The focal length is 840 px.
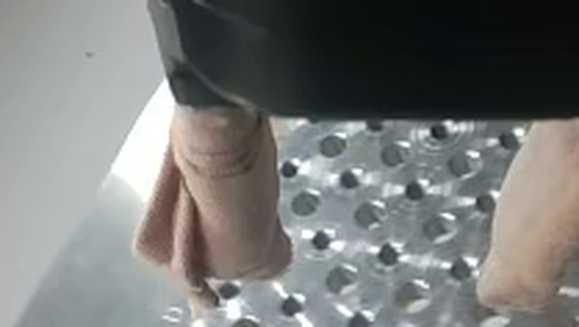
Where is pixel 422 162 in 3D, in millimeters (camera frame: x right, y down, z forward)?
(36, 0, 227)

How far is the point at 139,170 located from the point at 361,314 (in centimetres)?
9.4

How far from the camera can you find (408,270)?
20.9 centimetres

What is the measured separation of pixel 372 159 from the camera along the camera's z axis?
0.23 metres

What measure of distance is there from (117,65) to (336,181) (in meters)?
1.26

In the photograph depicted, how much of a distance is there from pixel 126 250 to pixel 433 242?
9.2cm

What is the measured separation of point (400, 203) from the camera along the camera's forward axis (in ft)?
0.73

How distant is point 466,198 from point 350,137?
0.138ft

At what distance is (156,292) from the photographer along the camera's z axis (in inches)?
9.23

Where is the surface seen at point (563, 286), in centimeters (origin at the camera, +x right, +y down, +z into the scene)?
(6.4, 2.9, 19.1)

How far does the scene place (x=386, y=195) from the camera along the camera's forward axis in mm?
225

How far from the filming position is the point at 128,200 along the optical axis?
0.26m

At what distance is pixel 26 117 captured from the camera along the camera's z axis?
146.0 centimetres

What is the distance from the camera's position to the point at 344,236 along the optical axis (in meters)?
0.22

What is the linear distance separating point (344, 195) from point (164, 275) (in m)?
0.06

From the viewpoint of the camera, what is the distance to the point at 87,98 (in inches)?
56.39

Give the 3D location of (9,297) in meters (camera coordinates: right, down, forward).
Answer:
(-0.401, 0.194, 1.236)

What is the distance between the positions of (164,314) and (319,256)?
1.79 inches
